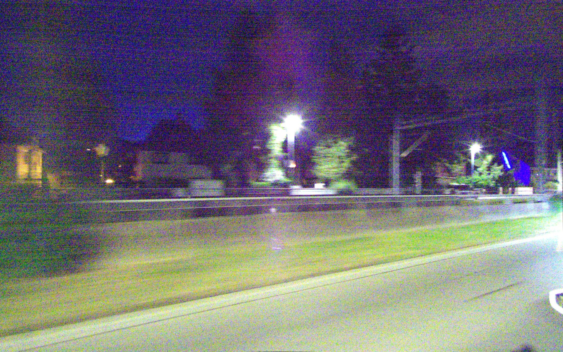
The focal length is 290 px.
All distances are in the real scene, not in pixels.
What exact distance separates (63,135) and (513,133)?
716 inches

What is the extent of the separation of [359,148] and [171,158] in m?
22.0

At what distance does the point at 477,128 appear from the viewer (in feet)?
139

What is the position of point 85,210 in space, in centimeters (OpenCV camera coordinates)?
(-280, 44, 408)

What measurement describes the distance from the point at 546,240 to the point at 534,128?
29.2ft

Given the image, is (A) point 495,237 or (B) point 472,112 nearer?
(A) point 495,237

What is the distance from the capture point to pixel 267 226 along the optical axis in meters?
5.84

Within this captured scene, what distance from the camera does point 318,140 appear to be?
27697 mm

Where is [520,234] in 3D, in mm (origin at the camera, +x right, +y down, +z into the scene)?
(6457, 1467, 7870)

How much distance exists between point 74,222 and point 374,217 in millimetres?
6275

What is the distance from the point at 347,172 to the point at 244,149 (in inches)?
406

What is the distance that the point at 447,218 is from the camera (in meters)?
9.15

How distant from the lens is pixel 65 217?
13.2ft

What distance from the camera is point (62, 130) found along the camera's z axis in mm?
4253

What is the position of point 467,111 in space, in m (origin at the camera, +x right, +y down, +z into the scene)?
(10.32, -3.59, 16.23)

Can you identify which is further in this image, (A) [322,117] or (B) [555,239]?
(A) [322,117]

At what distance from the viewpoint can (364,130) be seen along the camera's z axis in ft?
90.8

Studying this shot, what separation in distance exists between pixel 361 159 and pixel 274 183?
9.43m

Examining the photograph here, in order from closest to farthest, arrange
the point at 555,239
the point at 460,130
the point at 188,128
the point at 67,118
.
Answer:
the point at 67,118 < the point at 555,239 < the point at 460,130 < the point at 188,128

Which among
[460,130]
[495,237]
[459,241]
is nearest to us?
[459,241]

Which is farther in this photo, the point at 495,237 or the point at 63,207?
the point at 495,237

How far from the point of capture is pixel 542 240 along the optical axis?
24.8ft

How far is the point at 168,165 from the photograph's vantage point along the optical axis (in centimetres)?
3457
